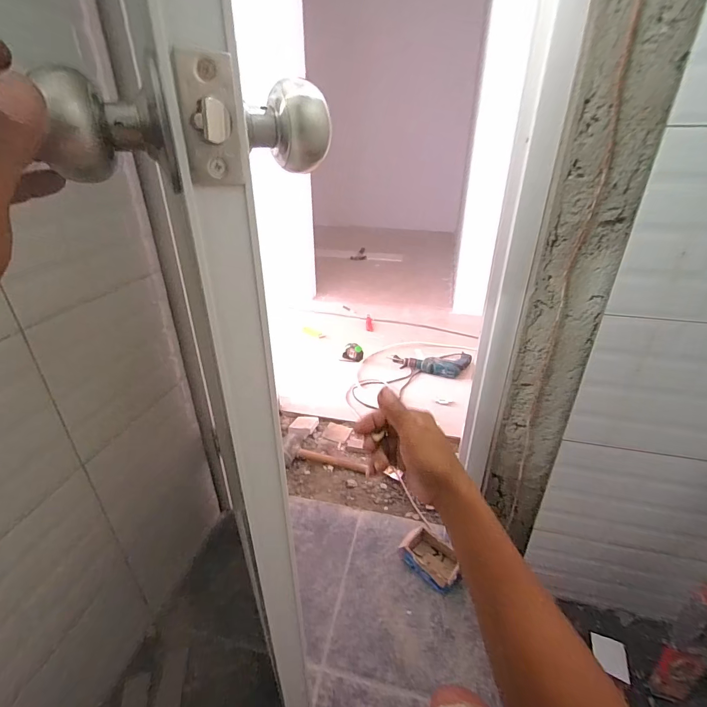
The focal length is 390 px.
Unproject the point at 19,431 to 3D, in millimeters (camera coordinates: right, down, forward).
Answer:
(-460, 107, 538)

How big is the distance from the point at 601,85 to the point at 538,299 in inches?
11.13

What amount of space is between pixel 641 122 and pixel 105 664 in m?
1.239

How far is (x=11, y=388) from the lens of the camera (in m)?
0.517

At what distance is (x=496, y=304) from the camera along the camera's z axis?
0.694m

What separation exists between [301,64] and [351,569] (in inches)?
80.53

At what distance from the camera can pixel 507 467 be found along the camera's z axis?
2.647 ft

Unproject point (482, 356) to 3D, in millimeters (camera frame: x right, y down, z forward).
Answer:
(255, 5, 772)

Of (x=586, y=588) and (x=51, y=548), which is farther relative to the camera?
(x=586, y=588)

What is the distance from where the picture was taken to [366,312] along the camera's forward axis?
220.1 cm

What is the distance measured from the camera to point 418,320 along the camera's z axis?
2.058 meters

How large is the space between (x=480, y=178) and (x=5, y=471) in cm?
210.7

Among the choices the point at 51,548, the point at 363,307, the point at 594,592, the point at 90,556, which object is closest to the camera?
the point at 51,548

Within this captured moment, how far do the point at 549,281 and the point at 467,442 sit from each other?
40.1 centimetres

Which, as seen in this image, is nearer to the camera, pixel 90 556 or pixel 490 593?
pixel 490 593

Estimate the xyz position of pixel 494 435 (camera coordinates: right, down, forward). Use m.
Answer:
(0.286, 0.167, 0.794)

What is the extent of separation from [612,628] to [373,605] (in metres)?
0.555

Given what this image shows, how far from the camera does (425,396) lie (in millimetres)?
1521

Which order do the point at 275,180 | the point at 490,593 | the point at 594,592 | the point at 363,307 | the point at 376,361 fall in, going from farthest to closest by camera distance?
the point at 363,307, the point at 275,180, the point at 376,361, the point at 594,592, the point at 490,593

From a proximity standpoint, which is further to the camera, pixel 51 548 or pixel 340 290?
pixel 340 290

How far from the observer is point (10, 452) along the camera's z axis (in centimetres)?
53.0

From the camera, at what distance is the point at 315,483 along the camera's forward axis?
121.8 cm

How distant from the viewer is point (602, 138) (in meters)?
0.504
